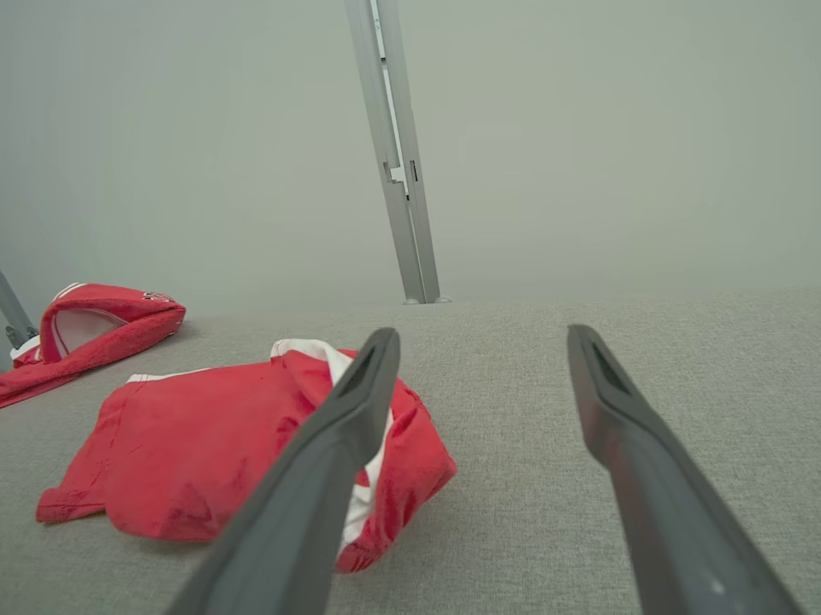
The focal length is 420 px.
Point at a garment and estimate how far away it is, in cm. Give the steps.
Pixel: (104, 321)
Edge pixels: (54, 300), (84, 370)
Size in the image = √((84 − 54)² + (370 − 300)²) = 76 px
Real size ≈ 8.0 cm
Distance = focal length × real size / size in the image = 420 × 8.0 / 76 = 44.2 cm
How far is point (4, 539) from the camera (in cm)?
25.4
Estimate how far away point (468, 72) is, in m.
0.660
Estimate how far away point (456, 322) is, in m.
0.454
